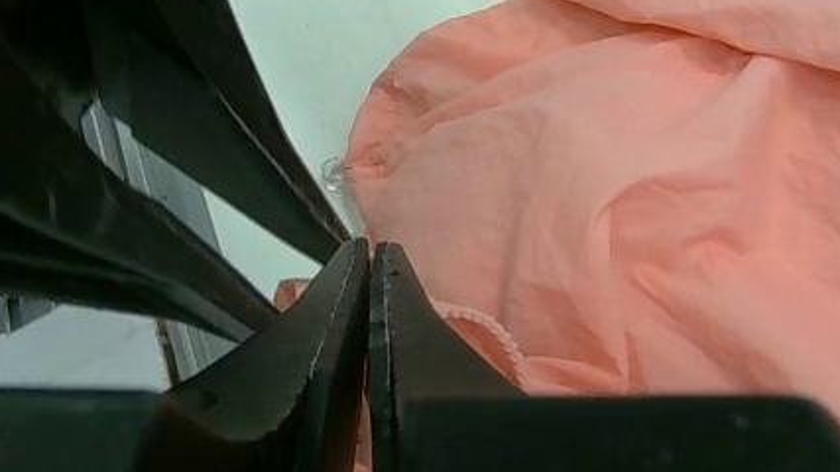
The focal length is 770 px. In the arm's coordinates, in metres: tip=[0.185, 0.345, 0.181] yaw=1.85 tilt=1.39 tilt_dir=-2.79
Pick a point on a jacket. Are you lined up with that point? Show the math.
Jacket: pixel (719, 126)
Going straight down, the gripper lands at: (533, 403)
Offset right in the image ≈ 0.075 m
Offset up in the image ≈ 0.079 m
Image right, in the arm's axes = (cos(yaw), sin(yaw)) = (cos(1.85), sin(1.85)) = (-0.276, 0.961)
Image up, in the arm's axes = (-sin(yaw), cos(yaw)) = (-0.961, -0.276)
Move = offset right · image right + offset up · image up = 0.075 · (-0.276, 0.961) + 0.079 · (-0.961, -0.276) = (-0.097, 0.050) m
New position = tip + move = (0.185, 0.345) + (-0.097, 0.050) = (0.088, 0.395) m
Distance to move = √((-0.097)² + 0.050²) = 0.109 m
Lined up (within 0.02 m)? 0.109 ≥ 0.02, so no
